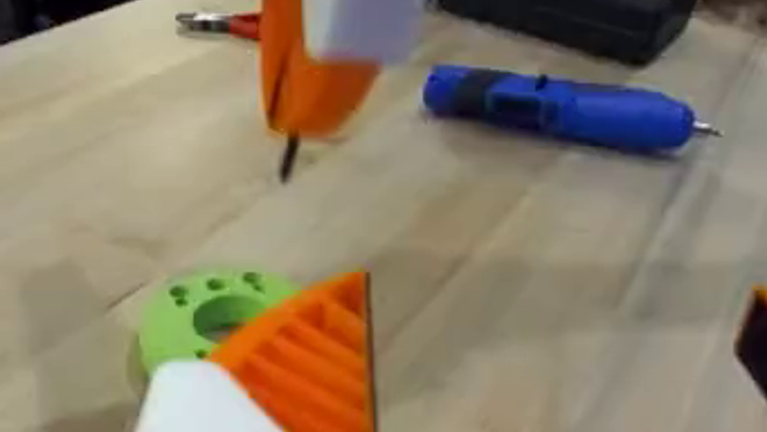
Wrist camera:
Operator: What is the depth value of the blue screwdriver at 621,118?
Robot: The depth is 0.607 m.
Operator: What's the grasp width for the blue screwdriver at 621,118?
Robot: Somewhere near 0.042 m.
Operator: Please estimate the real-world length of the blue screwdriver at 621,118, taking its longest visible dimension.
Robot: It's about 0.240 m long.
